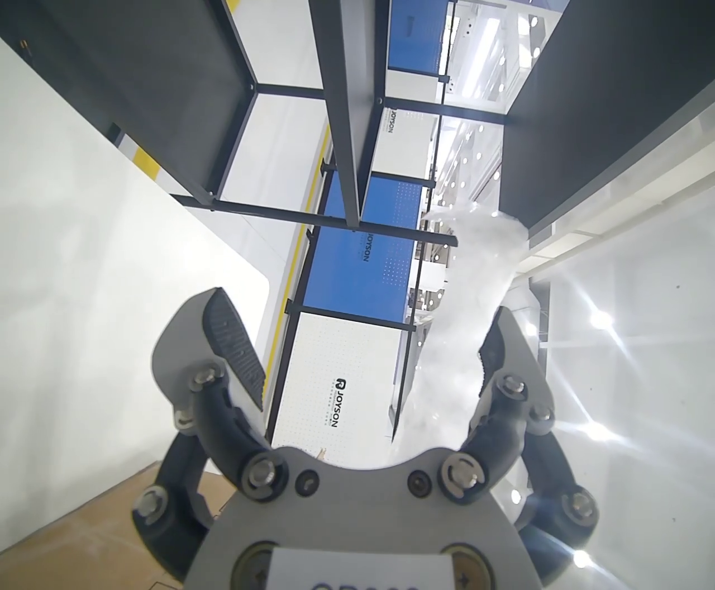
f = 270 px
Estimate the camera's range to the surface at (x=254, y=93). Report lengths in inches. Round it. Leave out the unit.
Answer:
26
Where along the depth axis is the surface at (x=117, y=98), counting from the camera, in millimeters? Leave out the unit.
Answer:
354
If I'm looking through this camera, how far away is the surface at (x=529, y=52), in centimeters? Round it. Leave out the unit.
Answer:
303
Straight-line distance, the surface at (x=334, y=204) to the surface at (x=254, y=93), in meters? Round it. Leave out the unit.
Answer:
2.08
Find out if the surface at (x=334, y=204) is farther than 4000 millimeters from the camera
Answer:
no
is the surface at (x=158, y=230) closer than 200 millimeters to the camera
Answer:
no
